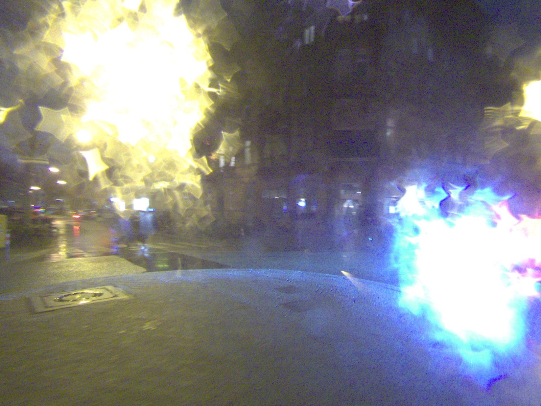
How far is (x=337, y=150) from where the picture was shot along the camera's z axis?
19.8m

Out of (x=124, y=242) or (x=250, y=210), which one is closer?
(x=124, y=242)

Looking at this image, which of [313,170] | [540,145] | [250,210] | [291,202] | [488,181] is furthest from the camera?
[540,145]

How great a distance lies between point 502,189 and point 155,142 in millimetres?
42826

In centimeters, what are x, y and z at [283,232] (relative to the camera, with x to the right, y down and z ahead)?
(77, 170, 1964)

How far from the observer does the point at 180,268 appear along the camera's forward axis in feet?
111

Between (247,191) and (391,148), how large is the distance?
12307 mm

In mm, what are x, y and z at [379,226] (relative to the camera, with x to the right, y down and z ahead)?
(6683, 1401, 20139)

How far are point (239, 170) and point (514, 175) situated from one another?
28134 mm

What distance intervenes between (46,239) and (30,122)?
16.9ft

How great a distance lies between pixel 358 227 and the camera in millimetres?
19919

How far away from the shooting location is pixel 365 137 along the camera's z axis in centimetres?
1967

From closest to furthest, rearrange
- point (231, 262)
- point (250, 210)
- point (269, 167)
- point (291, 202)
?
point (231, 262)
point (291, 202)
point (269, 167)
point (250, 210)

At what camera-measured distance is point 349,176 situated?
20684mm

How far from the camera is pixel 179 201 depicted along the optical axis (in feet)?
112

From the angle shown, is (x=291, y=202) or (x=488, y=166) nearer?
(x=291, y=202)

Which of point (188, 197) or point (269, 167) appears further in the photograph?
point (188, 197)

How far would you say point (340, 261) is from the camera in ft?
32.0

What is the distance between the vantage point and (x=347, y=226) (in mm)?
23202

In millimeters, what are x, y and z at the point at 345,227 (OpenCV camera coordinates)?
(5140, 1642, 22790)

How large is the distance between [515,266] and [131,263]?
10.7 metres

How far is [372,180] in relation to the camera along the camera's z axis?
799 inches

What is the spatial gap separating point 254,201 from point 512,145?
27.6 metres
